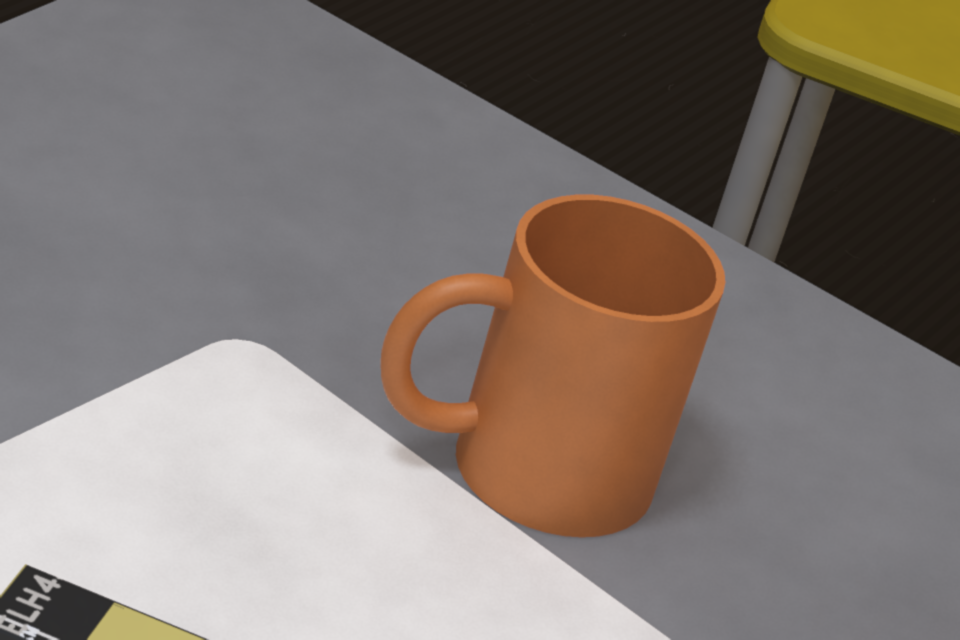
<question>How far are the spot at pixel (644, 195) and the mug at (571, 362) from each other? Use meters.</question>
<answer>0.237m.</answer>
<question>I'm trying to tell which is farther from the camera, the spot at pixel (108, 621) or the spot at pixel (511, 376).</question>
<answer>The spot at pixel (511, 376).</answer>
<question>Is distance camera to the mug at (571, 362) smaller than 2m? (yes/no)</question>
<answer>Yes.</answer>
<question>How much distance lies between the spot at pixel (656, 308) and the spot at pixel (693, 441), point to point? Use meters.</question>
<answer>0.066m.</answer>
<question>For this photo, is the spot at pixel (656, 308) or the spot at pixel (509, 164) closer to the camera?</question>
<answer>The spot at pixel (656, 308).</answer>
